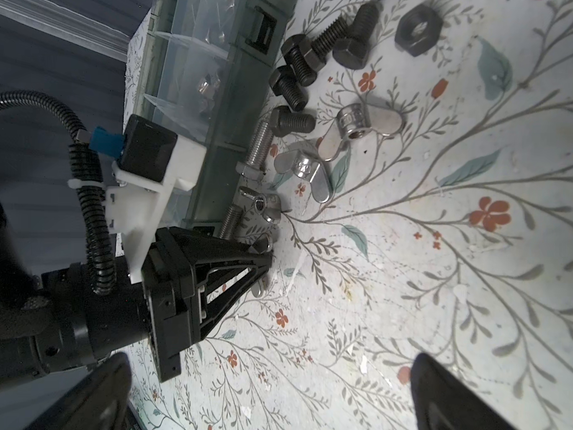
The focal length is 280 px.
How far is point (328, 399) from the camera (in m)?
0.198
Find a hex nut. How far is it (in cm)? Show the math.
Pixel: (412, 39)
Opposite edges: (401, 18), (436, 42)
Span in pixels = sqrt((436 - 401)^2 + (42 - 18)^2) = 42 px
Actual span ≈ 2.4 cm
Distance from the camera = focal length * actual span / span in pixels = 280 * 2.4 / 42 = 16.0 cm
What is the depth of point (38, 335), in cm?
15.3
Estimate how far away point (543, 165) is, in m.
0.122
